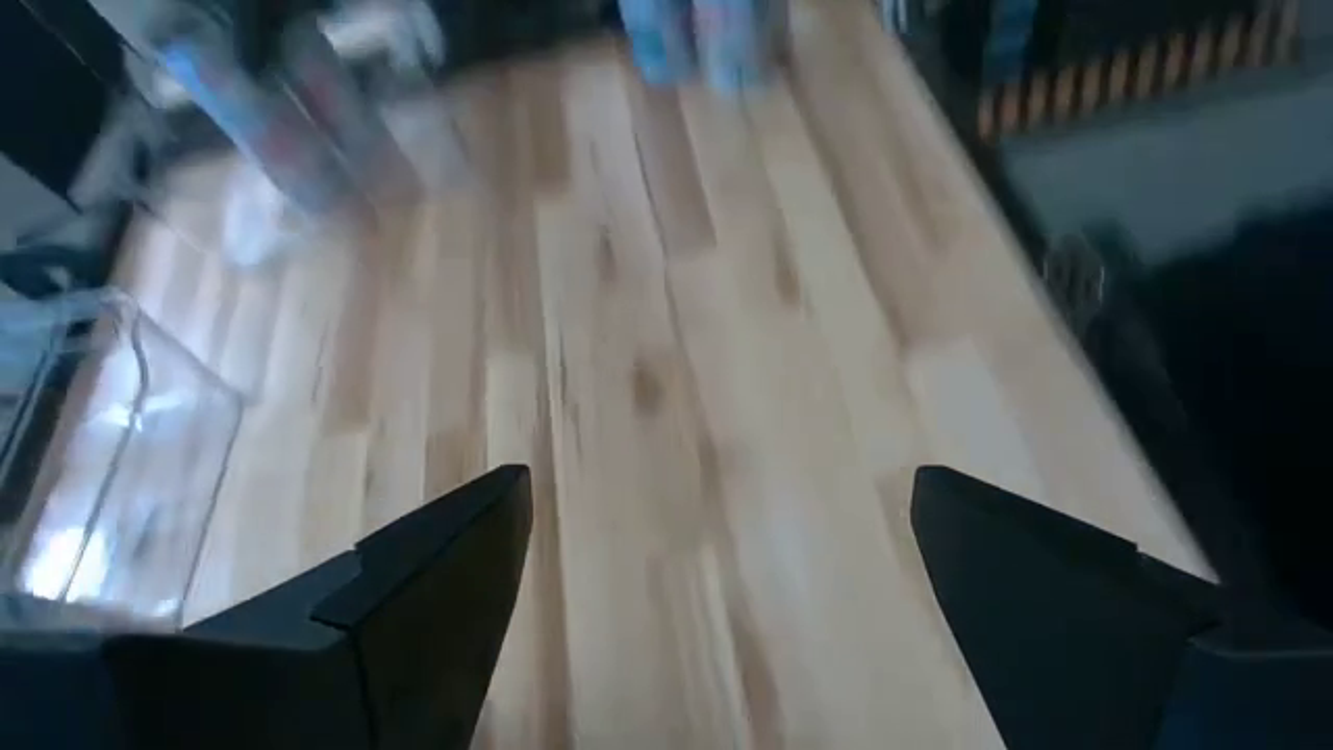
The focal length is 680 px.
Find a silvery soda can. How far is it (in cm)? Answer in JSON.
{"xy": [738, 40], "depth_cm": 52.3}
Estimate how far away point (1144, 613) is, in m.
0.063
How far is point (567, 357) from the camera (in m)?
0.461
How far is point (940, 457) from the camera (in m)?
0.374
